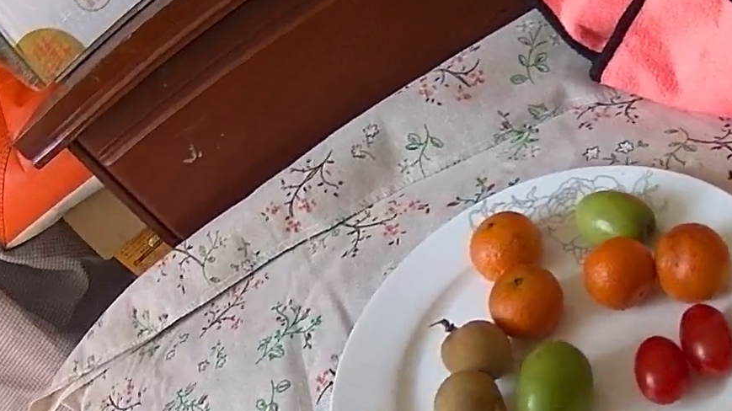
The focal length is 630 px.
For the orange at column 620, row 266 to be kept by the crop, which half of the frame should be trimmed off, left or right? left
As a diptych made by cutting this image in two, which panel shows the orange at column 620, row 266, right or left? right
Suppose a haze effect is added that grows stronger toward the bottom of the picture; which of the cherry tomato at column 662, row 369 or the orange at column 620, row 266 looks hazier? the cherry tomato
